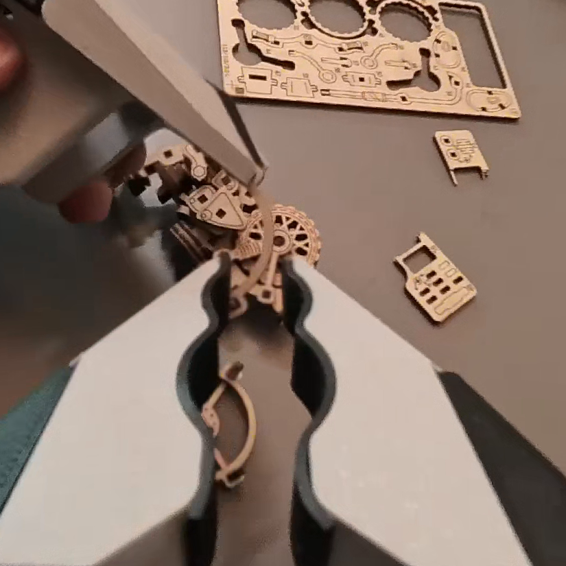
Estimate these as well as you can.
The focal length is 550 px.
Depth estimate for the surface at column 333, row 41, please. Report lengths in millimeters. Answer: 311
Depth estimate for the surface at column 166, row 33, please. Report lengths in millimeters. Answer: 290
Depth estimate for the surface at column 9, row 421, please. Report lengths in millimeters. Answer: 81
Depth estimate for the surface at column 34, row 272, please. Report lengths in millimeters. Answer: 213
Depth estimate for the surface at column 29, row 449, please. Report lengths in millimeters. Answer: 76
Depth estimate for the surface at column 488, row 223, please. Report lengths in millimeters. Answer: 278
